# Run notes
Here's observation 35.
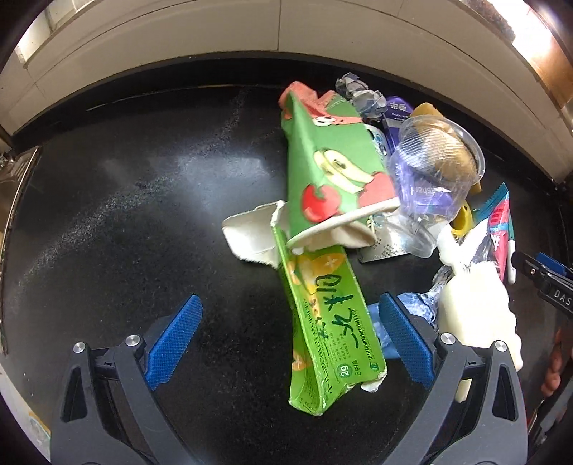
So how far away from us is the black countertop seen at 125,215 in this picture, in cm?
15.1 centimeters

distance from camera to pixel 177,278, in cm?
14.0 centimeters

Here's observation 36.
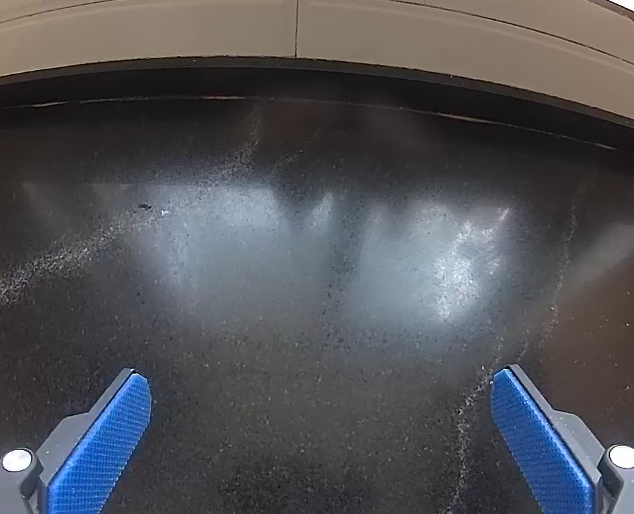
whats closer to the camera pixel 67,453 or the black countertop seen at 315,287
pixel 67,453

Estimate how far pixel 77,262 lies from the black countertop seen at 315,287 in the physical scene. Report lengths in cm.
19.3 centimeters

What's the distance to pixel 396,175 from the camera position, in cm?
36.1 centimeters

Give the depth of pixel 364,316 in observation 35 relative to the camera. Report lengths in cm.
10.6 centimeters

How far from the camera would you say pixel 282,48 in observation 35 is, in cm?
17.3 centimeters

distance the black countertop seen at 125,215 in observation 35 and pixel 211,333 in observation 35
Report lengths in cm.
12.2 centimeters

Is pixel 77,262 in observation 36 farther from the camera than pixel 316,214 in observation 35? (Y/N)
Y

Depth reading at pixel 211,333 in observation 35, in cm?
13.0 centimeters

